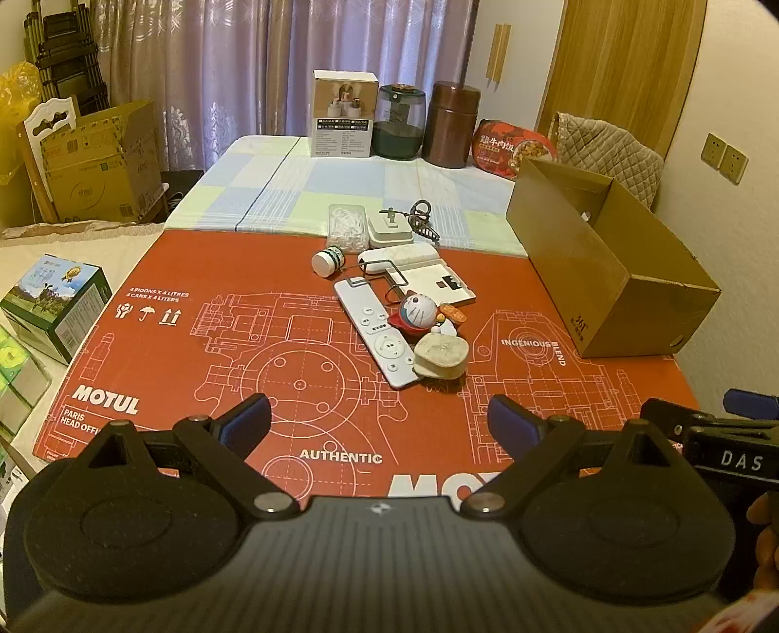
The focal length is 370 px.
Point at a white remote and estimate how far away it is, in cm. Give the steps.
Pixel: (385, 341)
Edge pixels: (362, 340), (388, 324)
Size in pixels = √((388 − 362)² + (340 − 324)²) = 31 px
True size ≈ 3.3 cm
Depth = focal length × true size / size in pixels = 370 × 3.3 / 31 = 39.4 cm
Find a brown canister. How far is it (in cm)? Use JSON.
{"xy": [453, 102], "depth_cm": 67.6}
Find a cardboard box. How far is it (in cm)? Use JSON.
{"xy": [626, 287], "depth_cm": 31.8}
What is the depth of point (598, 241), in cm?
36.1
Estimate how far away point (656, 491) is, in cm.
5.1
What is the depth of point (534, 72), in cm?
77.1
